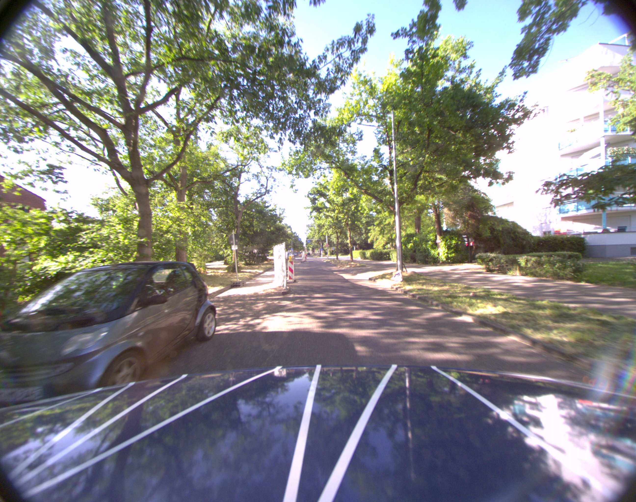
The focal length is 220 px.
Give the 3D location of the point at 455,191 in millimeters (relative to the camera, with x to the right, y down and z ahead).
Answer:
(8830, -4003, 14466)

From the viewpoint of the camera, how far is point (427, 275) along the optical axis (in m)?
13.4

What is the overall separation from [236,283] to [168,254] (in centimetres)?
448

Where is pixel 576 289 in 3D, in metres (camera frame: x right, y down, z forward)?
(8.99, 1.27, 7.79)

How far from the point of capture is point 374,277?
1342 centimetres

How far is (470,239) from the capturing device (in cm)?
1718

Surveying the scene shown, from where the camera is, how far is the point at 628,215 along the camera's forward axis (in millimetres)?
17345

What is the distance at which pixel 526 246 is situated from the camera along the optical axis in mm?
16664

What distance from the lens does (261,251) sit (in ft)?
108

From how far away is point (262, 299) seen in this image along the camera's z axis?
28.1ft

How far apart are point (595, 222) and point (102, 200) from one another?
145 feet

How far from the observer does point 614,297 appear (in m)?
6.50

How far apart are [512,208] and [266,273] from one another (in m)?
29.2

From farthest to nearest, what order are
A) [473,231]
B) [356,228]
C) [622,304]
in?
[356,228] → [473,231] → [622,304]

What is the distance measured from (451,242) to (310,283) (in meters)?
12.0

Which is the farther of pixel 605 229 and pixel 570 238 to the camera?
pixel 605 229

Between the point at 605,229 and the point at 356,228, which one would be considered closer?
the point at 605,229

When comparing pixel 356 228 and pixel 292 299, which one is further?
pixel 356 228

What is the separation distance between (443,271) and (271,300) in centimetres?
1180

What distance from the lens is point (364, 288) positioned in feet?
34.0

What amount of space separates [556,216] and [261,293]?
86.1ft

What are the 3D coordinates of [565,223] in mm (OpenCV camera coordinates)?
(21790, -2688, 19750)

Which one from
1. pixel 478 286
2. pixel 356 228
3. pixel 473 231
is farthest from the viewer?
pixel 356 228
